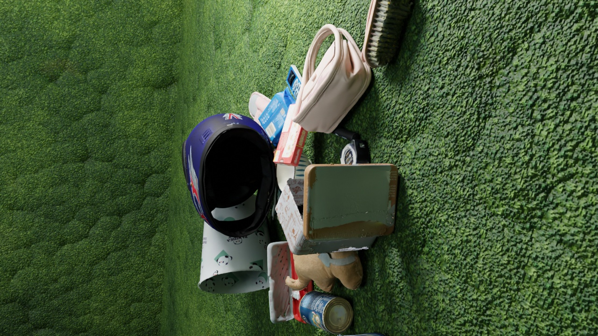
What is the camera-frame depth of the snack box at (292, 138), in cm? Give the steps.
Edge pixels: (297, 103), (279, 164)
Actual size across the view ≈ 15.2 cm
Size in pixels = √((297 − 279)² + (164 − 103)²) = 64 px
Focal length ≈ 430 px
Depth = focal length × actual size ÷ size in pixels = 430 × 15.2 ÷ 64 = 102.1 cm
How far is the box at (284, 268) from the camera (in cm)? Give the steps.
Edge pixels: (286, 241), (290, 320)
Actual size across the view ≈ 19.8 cm
Size in pixels = √((290 − 286)² + (320 − 241)²) = 79 px
Depth = focal length × actual size ÷ size in pixels = 430 × 19.8 ÷ 79 = 107.8 cm
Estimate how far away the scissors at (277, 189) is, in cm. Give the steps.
Edge pixels: (277, 166), (271, 219)
Actual size across the view ≈ 15.0 cm
Size in pixels = √((277 − 271)² + (219 − 166)²) = 53 px
Depth = focal length × actual size ÷ size in pixels = 430 × 15.0 ÷ 53 = 121.7 cm
